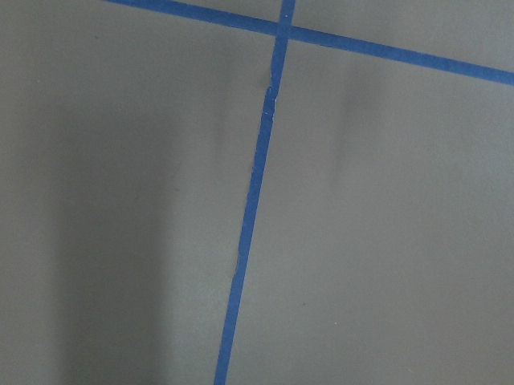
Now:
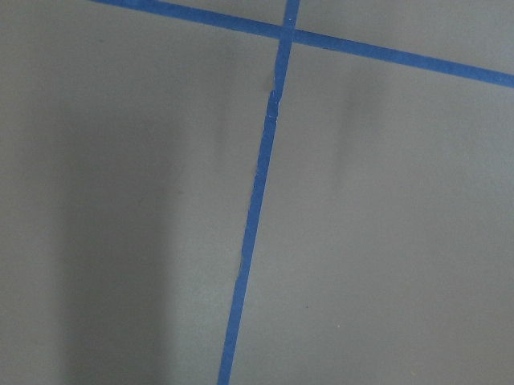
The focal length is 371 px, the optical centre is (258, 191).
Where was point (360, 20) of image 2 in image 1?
[356, 17]
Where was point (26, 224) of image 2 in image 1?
[22, 221]
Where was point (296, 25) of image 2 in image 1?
[292, 21]
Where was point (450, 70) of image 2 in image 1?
[447, 67]
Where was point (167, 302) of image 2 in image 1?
[164, 300]
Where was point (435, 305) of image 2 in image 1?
[432, 302]
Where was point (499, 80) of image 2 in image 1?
[496, 77]
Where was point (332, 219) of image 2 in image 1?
[329, 216]
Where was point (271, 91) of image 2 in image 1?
[268, 88]
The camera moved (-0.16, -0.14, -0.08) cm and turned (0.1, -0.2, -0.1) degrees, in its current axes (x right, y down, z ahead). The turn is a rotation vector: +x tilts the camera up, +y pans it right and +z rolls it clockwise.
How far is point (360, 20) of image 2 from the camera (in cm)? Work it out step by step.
Match in image 1: (356, 17)
Lens distortion: small
With the camera's turn undone = (356, 17) rotated by (-0.1, 0.2, 0.1) degrees = (358, 18)
Shift in x = 358 − 360 = -2 px, too small to triangulate
Estimated depth ≈ 29.6 cm
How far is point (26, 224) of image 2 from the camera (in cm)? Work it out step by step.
Match in image 1: (22, 221)
Lens distortion: small
With the camera's turn undone = (22, 221) rotated by (-0.1, 0.2, 0.1) degrees = (24, 221)
Shift in y = 221 − 224 = -3 px, too small to triangulate
Estimated depth ≈ 30.0 cm
